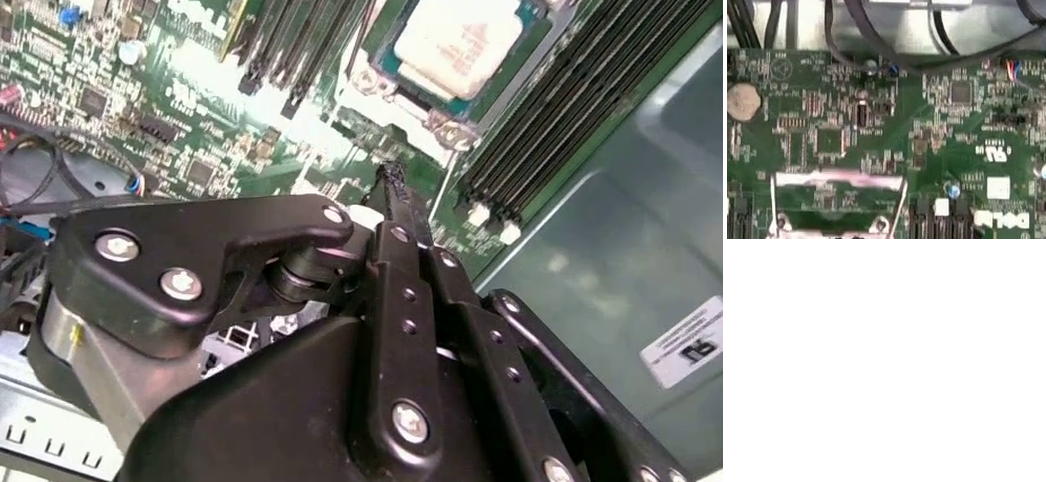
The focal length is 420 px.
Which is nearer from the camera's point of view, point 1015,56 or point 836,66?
point 836,66

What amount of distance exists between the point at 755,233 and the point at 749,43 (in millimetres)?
108

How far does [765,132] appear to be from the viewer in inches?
8.96

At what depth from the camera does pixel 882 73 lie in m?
0.237

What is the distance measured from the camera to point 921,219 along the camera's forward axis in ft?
0.789

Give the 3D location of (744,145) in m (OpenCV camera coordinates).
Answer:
(-0.079, 0.015, 0.226)

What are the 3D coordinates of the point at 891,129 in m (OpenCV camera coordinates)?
(0.002, 0.005, 0.240)

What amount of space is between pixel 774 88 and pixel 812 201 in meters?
0.067

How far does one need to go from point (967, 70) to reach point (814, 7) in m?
0.097

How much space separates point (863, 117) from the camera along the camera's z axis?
229 mm

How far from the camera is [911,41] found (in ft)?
0.830

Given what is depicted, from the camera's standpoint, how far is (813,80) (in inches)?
9.09

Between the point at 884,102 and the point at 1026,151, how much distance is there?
8.6 cm

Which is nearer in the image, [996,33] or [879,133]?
[879,133]

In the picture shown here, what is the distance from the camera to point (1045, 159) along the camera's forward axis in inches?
10.04

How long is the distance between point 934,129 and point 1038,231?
0.083m

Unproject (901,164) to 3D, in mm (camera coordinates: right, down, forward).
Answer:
(8, 25, 241)

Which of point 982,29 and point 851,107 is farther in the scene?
point 982,29

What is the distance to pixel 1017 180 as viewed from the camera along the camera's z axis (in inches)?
9.96

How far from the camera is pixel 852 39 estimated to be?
24.5 cm

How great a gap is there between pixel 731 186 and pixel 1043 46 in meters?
0.202
